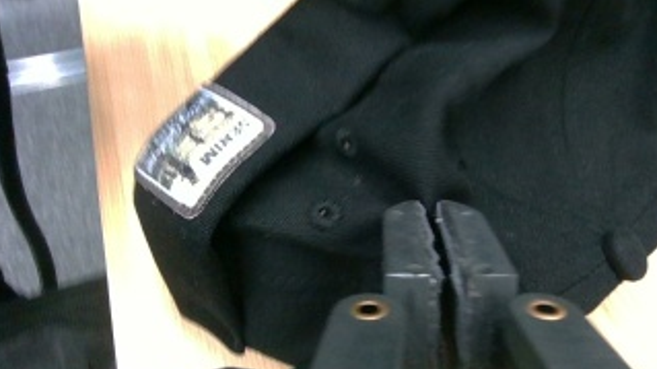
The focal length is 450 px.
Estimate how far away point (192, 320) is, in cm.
16.5
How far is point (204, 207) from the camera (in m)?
0.111
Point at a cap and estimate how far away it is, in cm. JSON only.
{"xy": [546, 118], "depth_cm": 16.8}
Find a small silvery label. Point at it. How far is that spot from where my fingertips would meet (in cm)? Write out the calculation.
Where the fingertips would meet: at (426, 236), depth ≈ 11.2 cm
Small silvery label: at (217, 130), depth ≈ 11.7 cm
Ahead = object depth - fingertip depth = 11.7 - 11.2 = 0.5 cm
Right of the fingertips ≈ -5.4 cm
Down from the fingertips ≈ -2.7 cm
Straight-line distance = sqrt(ahead^2 + right^2 + down^2) = sqrt(0.5^2 + (-5.4)^2 + (-2.7)^2) = 6.1 cm
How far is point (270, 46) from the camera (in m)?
0.126
